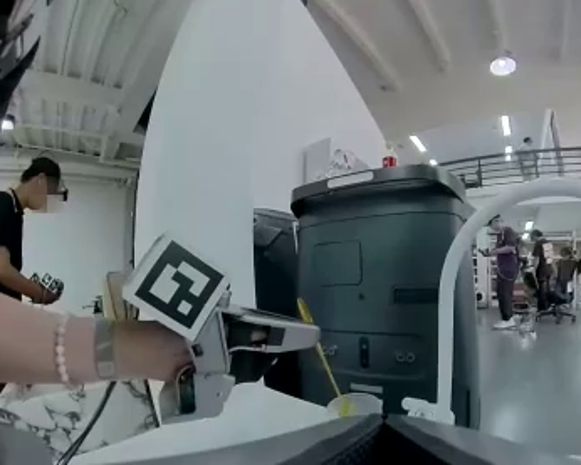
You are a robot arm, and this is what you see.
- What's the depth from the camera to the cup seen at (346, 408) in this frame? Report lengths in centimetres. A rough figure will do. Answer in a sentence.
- The camera sees the cup seen at (346, 408) at a depth of 28 cm.
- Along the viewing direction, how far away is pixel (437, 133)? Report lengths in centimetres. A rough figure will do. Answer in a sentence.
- In camera coordinates, pixel (437, 133) has a depth of 515 cm.
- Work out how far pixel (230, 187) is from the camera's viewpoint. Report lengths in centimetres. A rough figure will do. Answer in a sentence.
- Relative to the camera, pixel (230, 187) sits at a depth of 67 cm.
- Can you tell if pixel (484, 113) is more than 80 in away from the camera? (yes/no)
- Yes
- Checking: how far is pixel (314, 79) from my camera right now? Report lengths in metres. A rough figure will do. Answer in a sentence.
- Pixel (314, 79) has a depth from the camera of 2.43 m.
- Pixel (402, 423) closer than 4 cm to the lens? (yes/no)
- No
